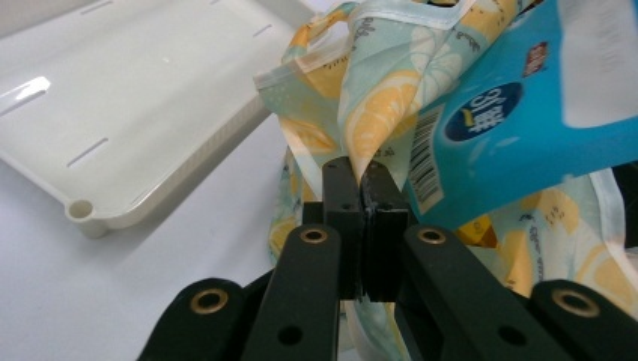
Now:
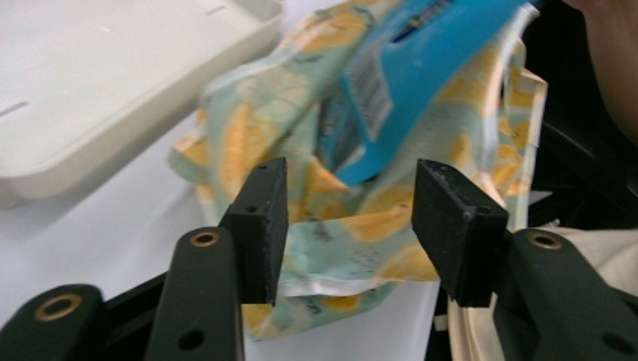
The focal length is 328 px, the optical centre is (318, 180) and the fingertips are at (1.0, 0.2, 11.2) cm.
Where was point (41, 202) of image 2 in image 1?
[125, 230]
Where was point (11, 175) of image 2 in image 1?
[113, 215]
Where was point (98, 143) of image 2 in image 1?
[177, 173]
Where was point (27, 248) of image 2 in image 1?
[116, 273]
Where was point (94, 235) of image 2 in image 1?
[168, 259]
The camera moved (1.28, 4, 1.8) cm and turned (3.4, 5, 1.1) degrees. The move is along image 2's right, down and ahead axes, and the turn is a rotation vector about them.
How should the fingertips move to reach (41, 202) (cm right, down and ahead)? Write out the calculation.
Match in image 1: (125, 230)
Lens distortion: small
Without the rotation = (125, 230) rotated by (-3.4, -5, -1.1) degrees = (83, 258)
Parallax in y = 258 − 202 = 56 px
Pixels from centre = 258 − 180 = 78 px
Depth = (focal length × move down − pixels from centre × move ahead) / parallax = (328 × 4 − 78 × 1.8) / 56 = (1312 − 140.4) / 56 = 1171.6 / 56 = 20.9 cm
Right of the camera ≈ -17.9 cm
Down from the camera ≈ 1.4 cm
From the fingertips = (right, down, depth) − fingertips = (-17.9, 1.4, 20.9) − (1.0, 0.2, 11.2) = (-18.9, 1.2, 9.7) cm
Would the fingertips close on that exact spot? no
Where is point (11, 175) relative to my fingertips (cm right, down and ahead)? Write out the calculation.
Match in image 1: (113, 215)
Lens distortion: small
Without the rotation = (113, 215) rotated by (-3.4, -5, -1.1) degrees = (70, 242)
Parallax in y = 242 − 175 = 67 px
Pixels from centre = 242 − 180 = 62 px
Depth = (focal length × move down − pixels from centre × move ahead) / parallax = (328 × 4 − 62 × 1.8) / 67 = (1312 − 111.6) / 67 = 1200.4 / 67 = 17.9 cm
Right of the camera ≈ -17.0 cm
Down from the camera ≈ -0.3 cm
From the fingertips = (right, down, depth) − fingertips = (-17.0, -0.3, 17.9) − (1.0, 0.2, 11.2) = (-18.0, -0.5, 6.7) cm
Would the fingertips close on that exact spot? no
